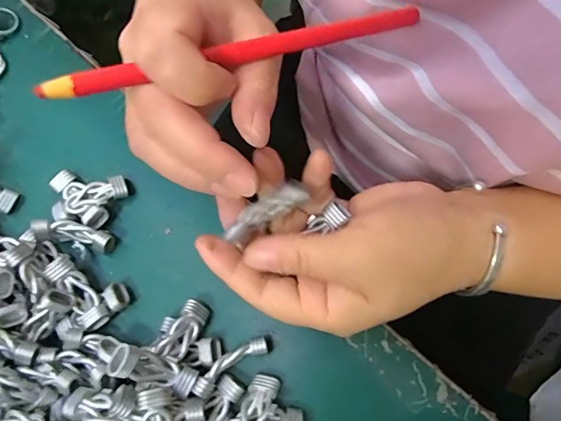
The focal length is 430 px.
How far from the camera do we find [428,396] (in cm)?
22.6

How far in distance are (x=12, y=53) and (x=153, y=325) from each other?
0.712ft

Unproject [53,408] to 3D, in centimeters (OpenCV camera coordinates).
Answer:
(-12.3, 10.7, 23.2)

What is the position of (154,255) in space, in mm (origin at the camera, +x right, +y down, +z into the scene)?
(-76, 27, 259)

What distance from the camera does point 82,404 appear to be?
0.708 ft

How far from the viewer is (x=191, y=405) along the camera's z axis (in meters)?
0.215

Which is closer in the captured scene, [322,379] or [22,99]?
[322,379]

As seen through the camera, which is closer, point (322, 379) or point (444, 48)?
point (444, 48)

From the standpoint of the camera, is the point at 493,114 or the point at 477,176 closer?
the point at 493,114

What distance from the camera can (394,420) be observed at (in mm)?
226

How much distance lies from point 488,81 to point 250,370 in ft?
0.620

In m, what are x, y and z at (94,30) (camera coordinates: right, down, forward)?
(-0.484, -0.467, 1.118)

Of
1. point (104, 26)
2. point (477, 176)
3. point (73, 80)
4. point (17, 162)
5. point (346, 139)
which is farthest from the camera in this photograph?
point (104, 26)

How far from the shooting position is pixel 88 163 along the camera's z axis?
283mm

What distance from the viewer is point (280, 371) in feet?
0.776

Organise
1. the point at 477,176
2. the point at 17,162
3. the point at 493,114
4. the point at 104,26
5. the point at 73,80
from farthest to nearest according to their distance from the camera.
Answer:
the point at 104,26
the point at 17,162
the point at 477,176
the point at 493,114
the point at 73,80

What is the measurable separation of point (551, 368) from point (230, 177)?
347 millimetres

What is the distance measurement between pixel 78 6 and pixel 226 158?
1117 millimetres

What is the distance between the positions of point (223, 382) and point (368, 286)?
0.338ft

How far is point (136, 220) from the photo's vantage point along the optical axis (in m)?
0.265

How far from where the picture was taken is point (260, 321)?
0.247m

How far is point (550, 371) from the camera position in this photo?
1.195 ft

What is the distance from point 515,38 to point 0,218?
0.992 feet
